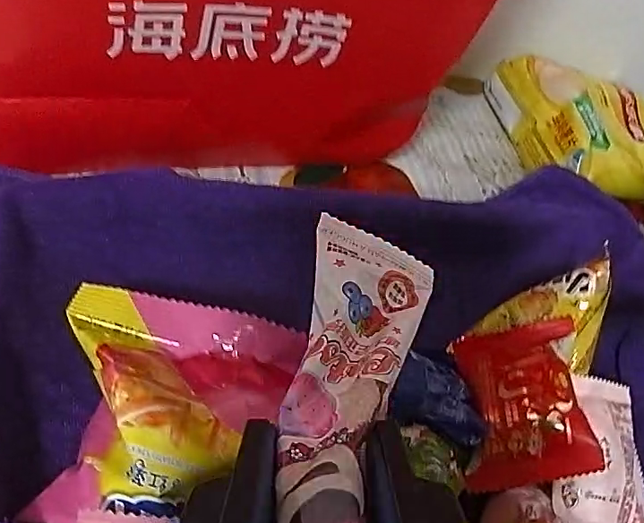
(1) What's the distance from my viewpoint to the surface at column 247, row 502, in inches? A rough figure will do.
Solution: I'd estimate 3 in.
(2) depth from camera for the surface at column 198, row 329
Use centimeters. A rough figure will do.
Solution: Somewhere near 18 cm.
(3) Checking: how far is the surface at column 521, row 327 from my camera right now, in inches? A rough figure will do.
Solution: Its depth is about 9 in.
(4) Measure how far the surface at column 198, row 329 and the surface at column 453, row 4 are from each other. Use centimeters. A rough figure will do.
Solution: About 16 cm, straight-line.
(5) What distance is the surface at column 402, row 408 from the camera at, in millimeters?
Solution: It's 185 mm away.
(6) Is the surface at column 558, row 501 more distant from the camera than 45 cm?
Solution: No
